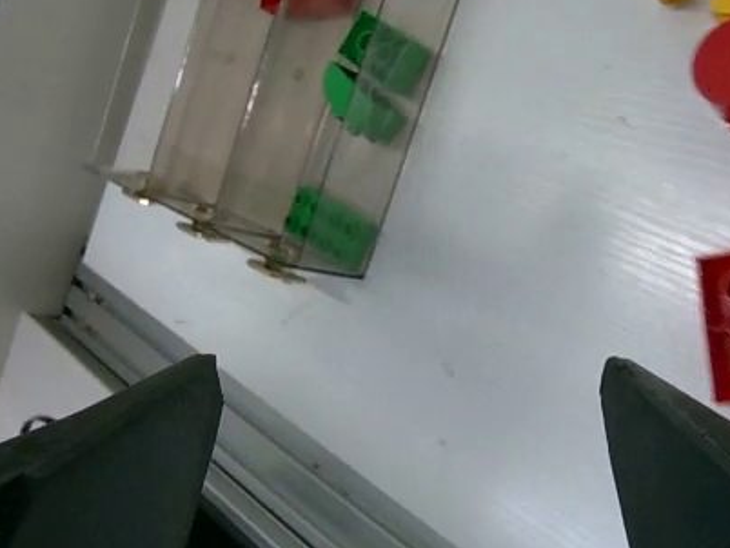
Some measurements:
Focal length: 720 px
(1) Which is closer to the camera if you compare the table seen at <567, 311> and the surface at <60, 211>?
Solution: the table seen at <567, 311>
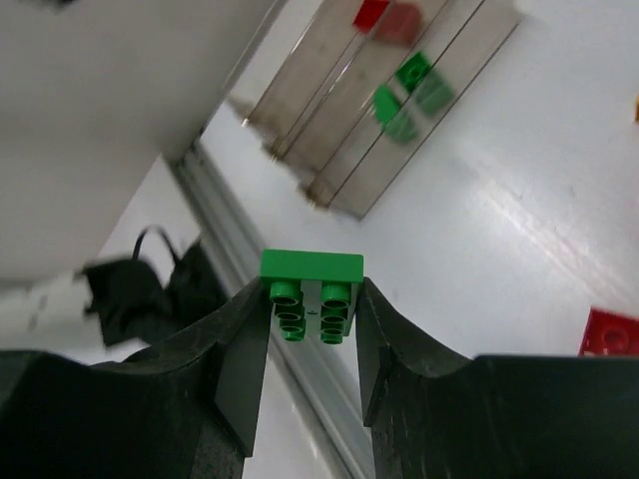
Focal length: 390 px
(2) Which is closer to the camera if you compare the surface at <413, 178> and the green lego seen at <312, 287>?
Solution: the green lego seen at <312, 287>
